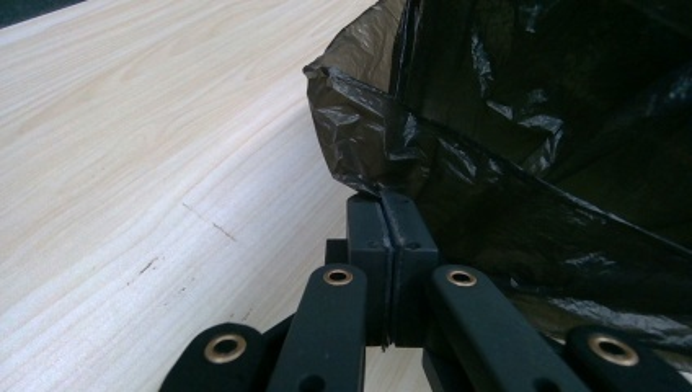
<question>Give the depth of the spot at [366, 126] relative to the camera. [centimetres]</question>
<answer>13.2 centimetres</answer>
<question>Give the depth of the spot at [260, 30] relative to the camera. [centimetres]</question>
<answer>36.1 centimetres</answer>
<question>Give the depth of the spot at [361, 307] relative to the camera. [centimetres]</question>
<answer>6.3 centimetres</answer>
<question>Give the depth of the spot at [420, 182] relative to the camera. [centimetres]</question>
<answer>13.1 centimetres</answer>
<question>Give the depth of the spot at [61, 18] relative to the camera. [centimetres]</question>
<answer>32.0 centimetres</answer>
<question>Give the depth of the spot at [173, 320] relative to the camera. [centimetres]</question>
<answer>19.4 centimetres</answer>
